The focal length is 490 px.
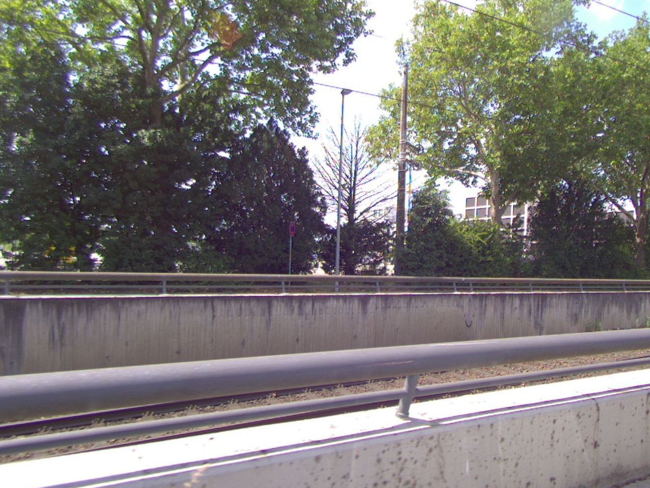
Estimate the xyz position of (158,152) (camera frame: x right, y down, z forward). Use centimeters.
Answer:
(-599, -315, 1857)

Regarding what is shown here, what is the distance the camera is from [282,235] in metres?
21.8

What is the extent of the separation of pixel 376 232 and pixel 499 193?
33.5 ft

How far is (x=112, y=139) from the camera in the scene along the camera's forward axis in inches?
673

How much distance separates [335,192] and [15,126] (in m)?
14.1

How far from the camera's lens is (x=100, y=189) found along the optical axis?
18.0 metres

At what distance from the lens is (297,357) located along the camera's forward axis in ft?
34.6

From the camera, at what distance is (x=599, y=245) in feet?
104

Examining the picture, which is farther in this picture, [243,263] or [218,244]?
[218,244]

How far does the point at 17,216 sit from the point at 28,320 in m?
12.9

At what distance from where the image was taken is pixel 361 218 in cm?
2341

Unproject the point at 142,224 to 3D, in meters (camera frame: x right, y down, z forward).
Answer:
(-6.86, -0.68, 19.32)

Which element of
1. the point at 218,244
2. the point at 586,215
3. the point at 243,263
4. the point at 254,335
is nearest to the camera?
the point at 254,335

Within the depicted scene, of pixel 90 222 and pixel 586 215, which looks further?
pixel 586 215

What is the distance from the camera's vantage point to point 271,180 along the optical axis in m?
22.3

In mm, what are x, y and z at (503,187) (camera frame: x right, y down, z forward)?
(11010, -3348, 29643)

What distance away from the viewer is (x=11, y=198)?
17.7m

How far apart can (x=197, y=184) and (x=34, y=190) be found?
547 cm

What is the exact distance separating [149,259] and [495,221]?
17779 mm

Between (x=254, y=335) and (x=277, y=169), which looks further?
(x=277, y=169)

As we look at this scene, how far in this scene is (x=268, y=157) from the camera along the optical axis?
21.4 meters

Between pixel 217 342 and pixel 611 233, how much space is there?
104 ft

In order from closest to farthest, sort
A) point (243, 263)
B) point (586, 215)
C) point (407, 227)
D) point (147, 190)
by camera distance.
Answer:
point (147, 190) → point (243, 263) → point (407, 227) → point (586, 215)
